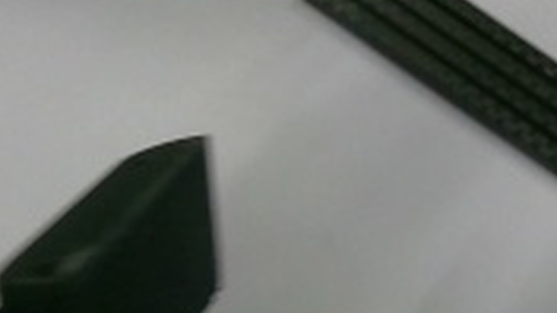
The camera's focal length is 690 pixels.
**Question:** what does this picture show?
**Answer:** a blurry close-up of a pale, plain surface with a dark angular piece at the lower left and a long dark ridged object crossing the upper right corner.

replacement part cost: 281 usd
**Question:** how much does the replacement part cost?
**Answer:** 281 usd

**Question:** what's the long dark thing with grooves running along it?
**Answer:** some kind of ridged dark strip or bar, not sure exactly

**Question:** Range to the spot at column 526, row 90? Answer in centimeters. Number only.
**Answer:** 15.4

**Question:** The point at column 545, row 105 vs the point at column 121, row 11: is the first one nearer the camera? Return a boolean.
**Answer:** true

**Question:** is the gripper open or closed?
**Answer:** can't tell from this view

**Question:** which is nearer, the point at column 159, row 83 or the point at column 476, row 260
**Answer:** point at column 476, row 260

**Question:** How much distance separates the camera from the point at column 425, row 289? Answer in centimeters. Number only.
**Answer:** 14.4

